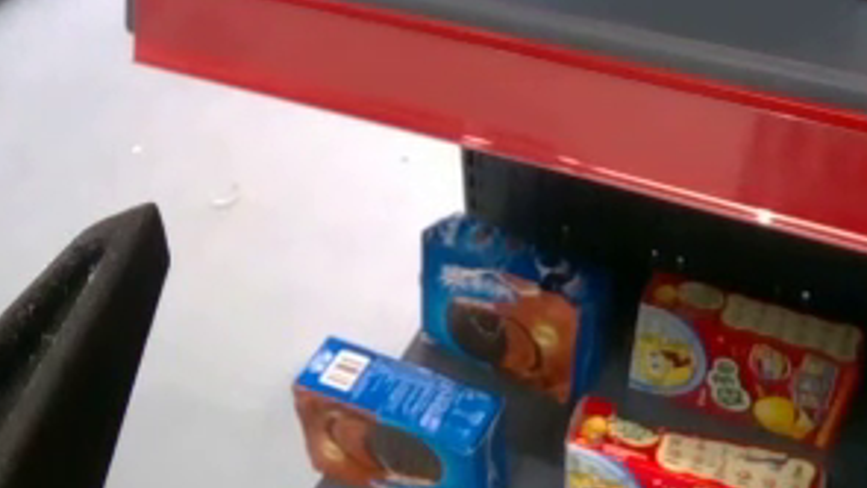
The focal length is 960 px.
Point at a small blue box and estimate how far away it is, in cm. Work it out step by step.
Location: (398, 427)
Opposite edges: (295, 389), (500, 471)
Span in pixels = √((500 - 295)² + (471 - 389)²) = 221 px
Actual span ≈ 13.8 cm
Distance from the camera = focal length × actual span / span in pixels = 960 × 13.8 / 221 = 59.9 cm
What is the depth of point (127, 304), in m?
0.116
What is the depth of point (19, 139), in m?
1.812
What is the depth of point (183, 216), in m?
1.648
